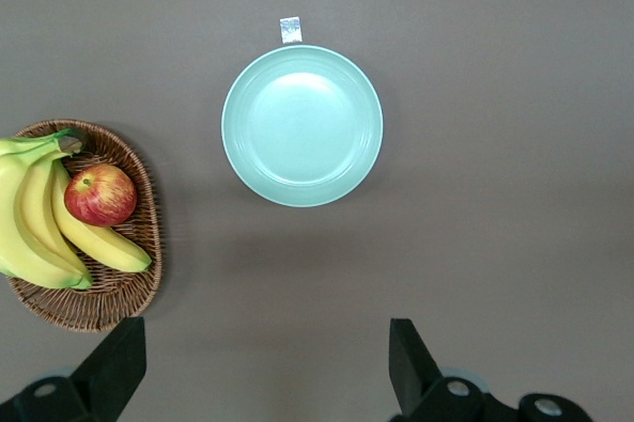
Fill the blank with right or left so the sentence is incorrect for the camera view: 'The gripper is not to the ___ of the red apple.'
right
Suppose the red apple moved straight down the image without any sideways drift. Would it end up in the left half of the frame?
yes
